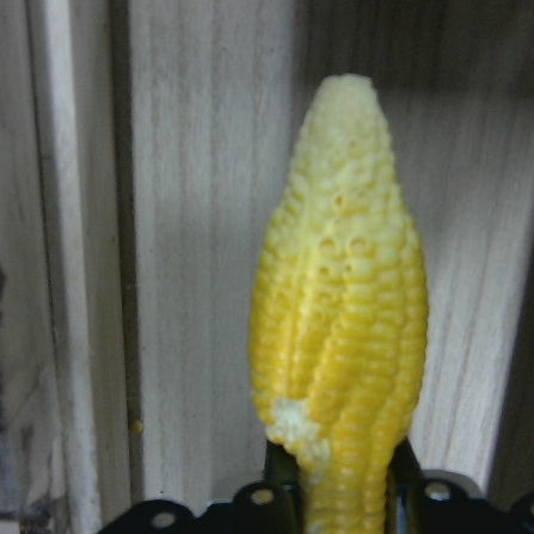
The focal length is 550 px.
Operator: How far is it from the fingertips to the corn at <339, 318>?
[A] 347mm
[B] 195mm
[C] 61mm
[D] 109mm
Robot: C
